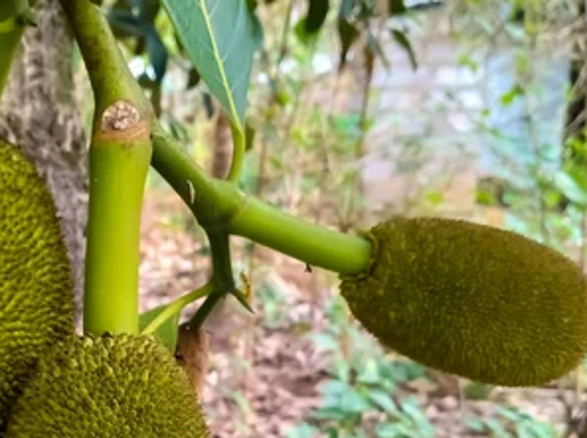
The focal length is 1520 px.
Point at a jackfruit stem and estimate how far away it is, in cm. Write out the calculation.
Position in the image: (111, 174)
Opposite edges: (95, 4), (119, 332)
Apparent size = sqrt((119 - 95)^2 + (332 - 4)^2) = 329 px
Actual size ≈ 20.2 cm
Distance from the camera = focal length * actual size / apparent size = 1520 * 20.2 / 329 = 93.3 cm
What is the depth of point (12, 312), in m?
0.95
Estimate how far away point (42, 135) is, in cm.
112.0
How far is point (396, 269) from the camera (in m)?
1.01
